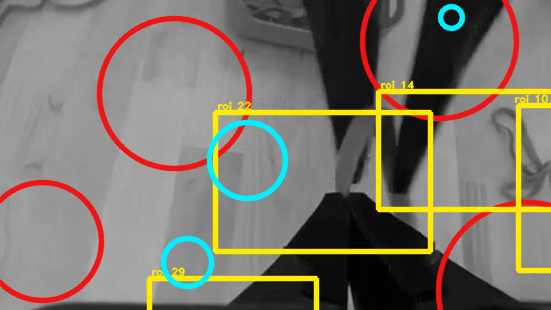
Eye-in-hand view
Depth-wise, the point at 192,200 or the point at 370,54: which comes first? the point at 370,54
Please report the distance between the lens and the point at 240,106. 14.3in
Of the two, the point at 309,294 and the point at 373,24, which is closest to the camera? the point at 309,294
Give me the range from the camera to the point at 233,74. 14.7in
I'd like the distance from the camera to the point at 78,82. 13.8in
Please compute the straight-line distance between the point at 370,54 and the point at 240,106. 9.7in
